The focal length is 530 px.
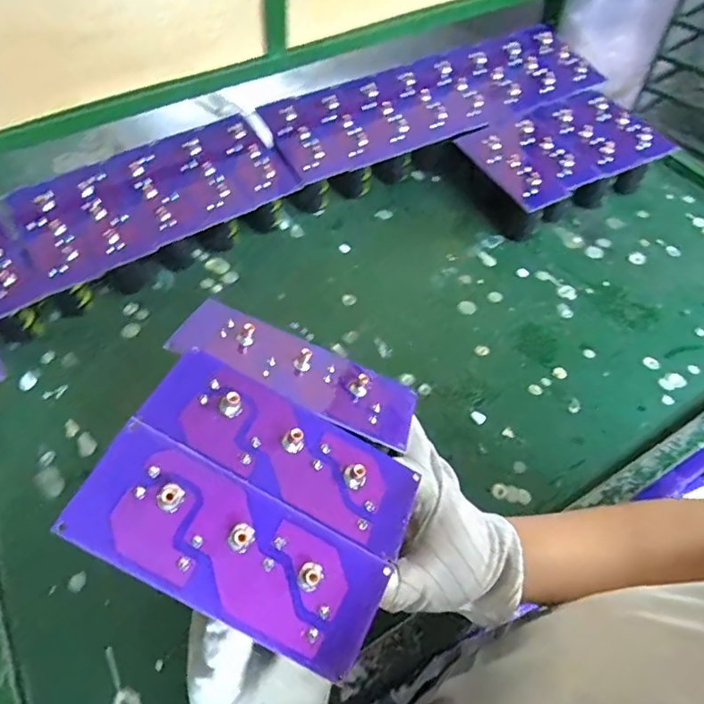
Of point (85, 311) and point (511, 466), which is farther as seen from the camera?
point (85, 311)

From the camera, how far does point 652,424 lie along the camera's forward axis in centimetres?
45.7

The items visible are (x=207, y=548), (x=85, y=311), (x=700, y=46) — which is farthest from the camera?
(x=700, y=46)

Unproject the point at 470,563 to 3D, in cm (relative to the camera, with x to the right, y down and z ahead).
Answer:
(6.6, 11.8, 29.5)

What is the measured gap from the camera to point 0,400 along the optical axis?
47.9 cm

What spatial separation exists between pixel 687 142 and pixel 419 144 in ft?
7.530

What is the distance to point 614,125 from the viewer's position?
0.631m

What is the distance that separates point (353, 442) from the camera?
0.277 meters

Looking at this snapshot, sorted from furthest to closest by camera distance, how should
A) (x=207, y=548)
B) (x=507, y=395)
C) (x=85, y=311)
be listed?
1. (x=85, y=311)
2. (x=507, y=395)
3. (x=207, y=548)

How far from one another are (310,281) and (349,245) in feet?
0.219

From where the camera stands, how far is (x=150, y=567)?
0.220m

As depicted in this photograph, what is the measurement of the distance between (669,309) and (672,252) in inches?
3.59

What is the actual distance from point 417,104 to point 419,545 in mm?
542

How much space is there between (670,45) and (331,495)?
9.163 feet

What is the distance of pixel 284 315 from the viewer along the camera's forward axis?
1.744ft

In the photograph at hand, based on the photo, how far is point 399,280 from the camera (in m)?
0.555

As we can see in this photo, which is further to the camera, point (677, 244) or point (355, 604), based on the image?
point (677, 244)

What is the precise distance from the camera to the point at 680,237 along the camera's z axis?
0.600 metres

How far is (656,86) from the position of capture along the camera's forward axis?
2369 mm

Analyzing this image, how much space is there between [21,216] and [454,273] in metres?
0.439

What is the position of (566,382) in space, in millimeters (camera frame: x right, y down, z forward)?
(195, 28, 483)

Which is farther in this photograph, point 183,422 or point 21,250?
point 21,250

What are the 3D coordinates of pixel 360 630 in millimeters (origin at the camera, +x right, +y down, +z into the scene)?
(4, 125, 236)
